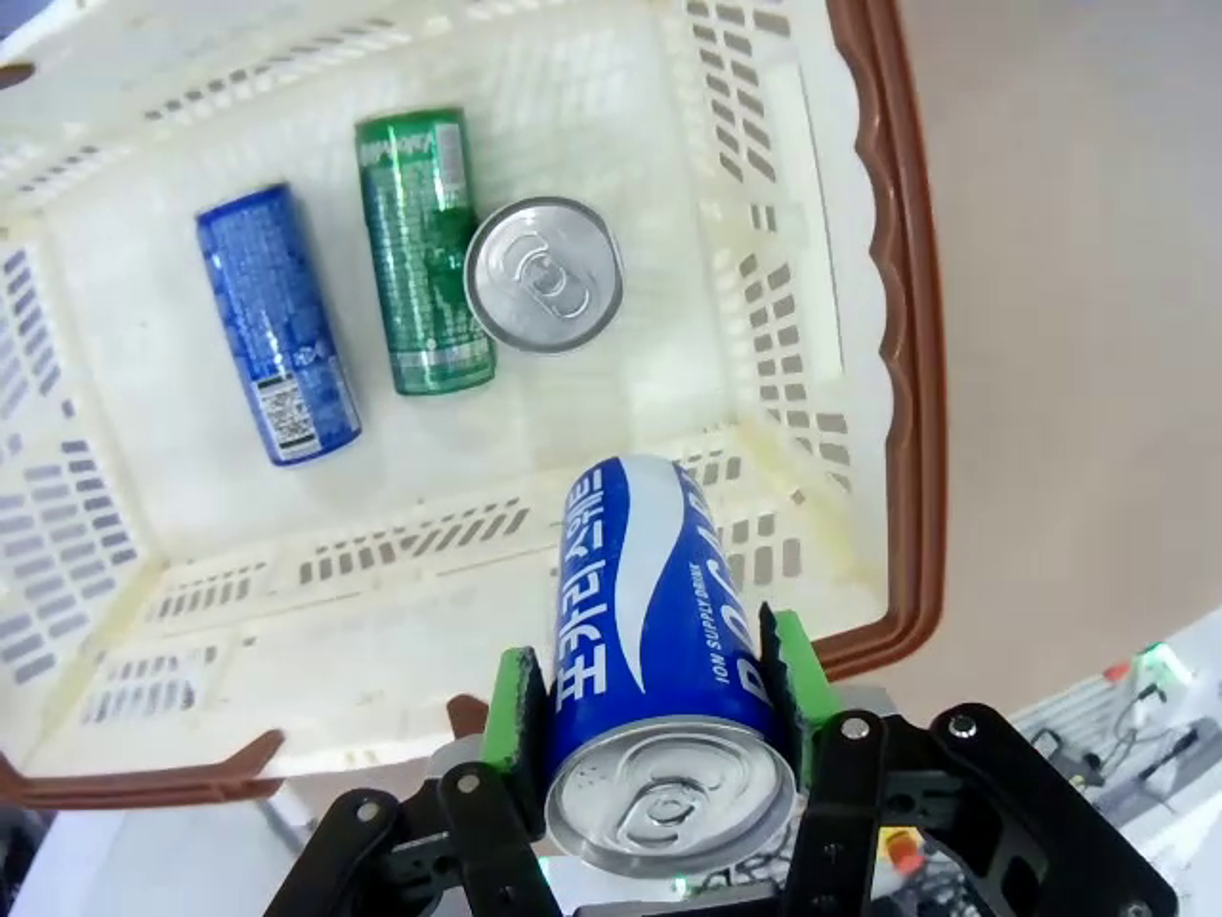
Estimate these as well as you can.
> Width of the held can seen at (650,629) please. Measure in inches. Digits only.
1.6
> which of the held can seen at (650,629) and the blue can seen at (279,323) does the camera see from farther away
blue can
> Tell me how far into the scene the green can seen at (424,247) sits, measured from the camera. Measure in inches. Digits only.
10.9
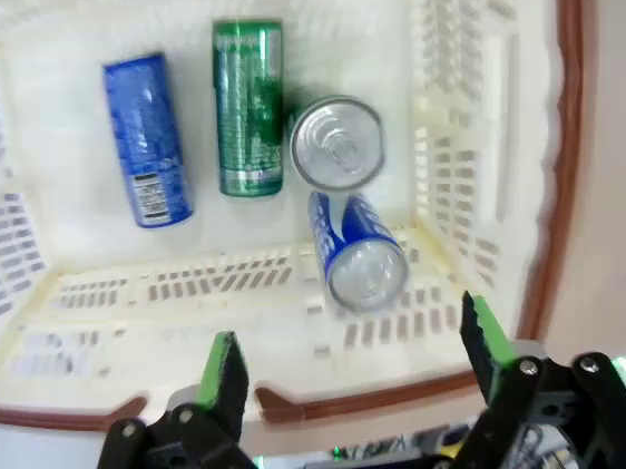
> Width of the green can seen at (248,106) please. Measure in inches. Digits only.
1.9
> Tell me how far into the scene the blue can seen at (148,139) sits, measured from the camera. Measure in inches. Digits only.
10.5
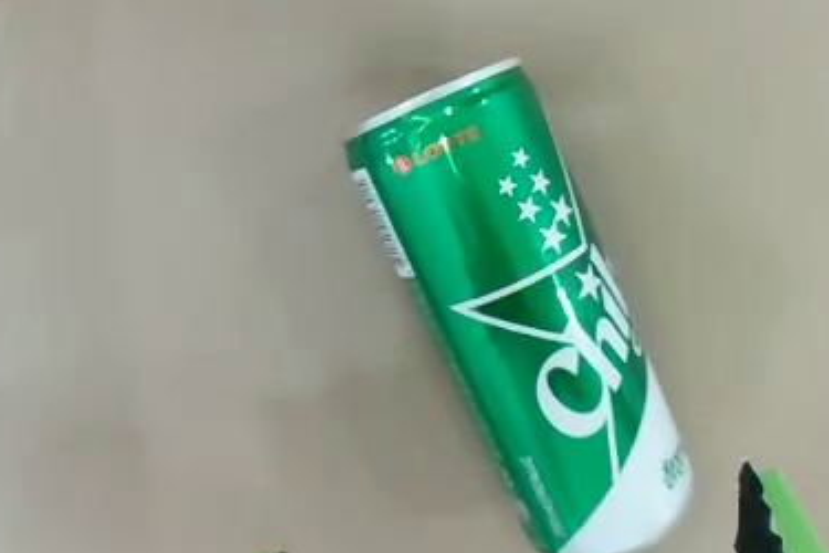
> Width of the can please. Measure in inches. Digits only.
1.8
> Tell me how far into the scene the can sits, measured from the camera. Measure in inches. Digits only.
7.4
